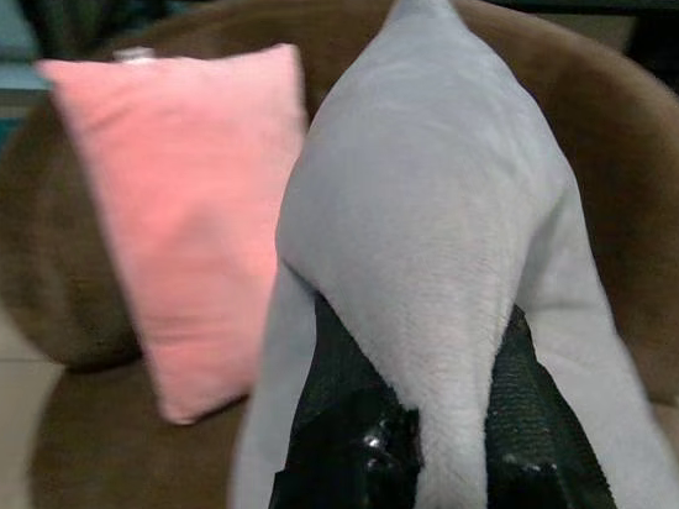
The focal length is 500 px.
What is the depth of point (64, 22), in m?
0.927
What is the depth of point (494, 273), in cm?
6.3
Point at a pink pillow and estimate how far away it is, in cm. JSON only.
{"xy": [188, 143], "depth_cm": 50.4}
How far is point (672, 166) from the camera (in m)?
0.531
